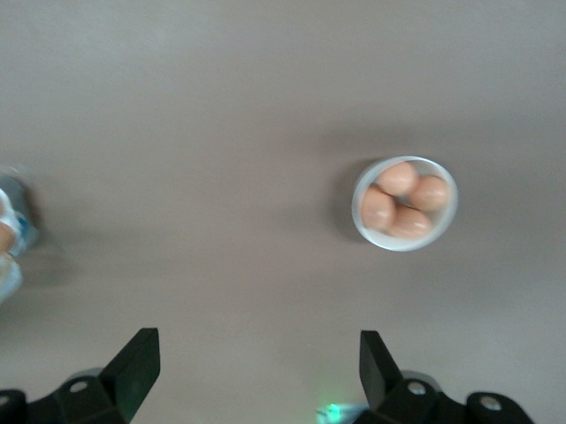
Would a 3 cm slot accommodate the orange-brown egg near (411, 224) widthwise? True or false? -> false
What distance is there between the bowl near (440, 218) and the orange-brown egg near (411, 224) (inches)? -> 1.6 in
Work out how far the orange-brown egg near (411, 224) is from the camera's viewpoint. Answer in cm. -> 41.1 cm
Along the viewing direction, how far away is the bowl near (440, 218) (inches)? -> 16.5 in
